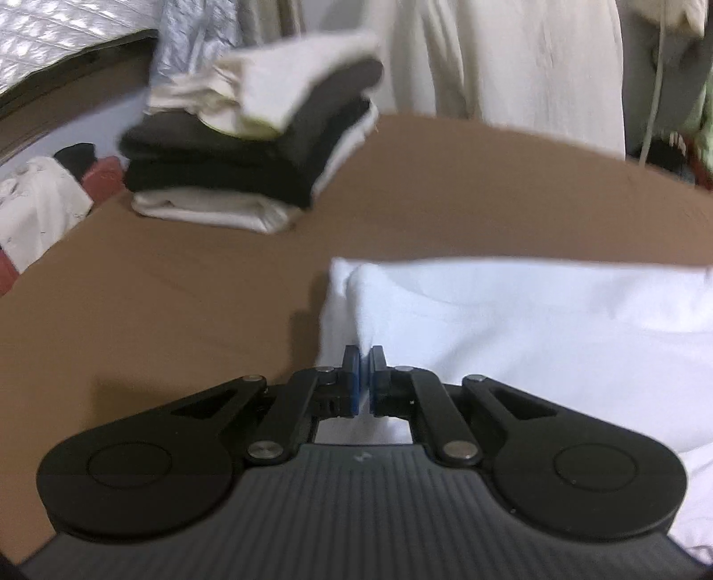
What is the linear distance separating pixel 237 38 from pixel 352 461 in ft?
3.970

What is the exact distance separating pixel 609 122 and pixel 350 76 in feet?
2.075

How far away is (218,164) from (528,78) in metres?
0.680

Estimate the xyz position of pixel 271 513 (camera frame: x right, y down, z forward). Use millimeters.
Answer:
(-15, 38, 46)

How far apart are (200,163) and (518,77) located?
676 mm

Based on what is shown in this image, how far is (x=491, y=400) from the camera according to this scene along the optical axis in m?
0.084

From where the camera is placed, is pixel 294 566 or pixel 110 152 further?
pixel 110 152

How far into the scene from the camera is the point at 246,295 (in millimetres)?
292

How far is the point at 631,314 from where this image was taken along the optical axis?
23.8 cm

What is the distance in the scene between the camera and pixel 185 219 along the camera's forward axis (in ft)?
1.232

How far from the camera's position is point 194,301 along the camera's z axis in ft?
0.937

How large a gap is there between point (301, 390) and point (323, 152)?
326 mm

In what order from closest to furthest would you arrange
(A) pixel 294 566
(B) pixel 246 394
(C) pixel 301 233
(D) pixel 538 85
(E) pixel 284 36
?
(A) pixel 294 566
(B) pixel 246 394
(C) pixel 301 233
(D) pixel 538 85
(E) pixel 284 36

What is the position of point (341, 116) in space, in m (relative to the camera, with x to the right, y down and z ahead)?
(-0.027, -0.223, 0.390)

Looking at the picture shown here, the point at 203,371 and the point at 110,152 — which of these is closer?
the point at 203,371

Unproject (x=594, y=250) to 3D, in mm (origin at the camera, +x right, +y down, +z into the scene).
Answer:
(303, -51, 356)

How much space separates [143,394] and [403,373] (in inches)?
8.57

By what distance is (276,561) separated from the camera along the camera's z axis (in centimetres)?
3.7

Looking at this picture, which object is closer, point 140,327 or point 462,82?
point 140,327

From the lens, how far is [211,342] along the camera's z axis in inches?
9.90

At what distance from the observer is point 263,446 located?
2.53 inches

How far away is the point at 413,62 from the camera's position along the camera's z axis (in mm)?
654

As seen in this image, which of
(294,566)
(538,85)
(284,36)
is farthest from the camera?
(284,36)
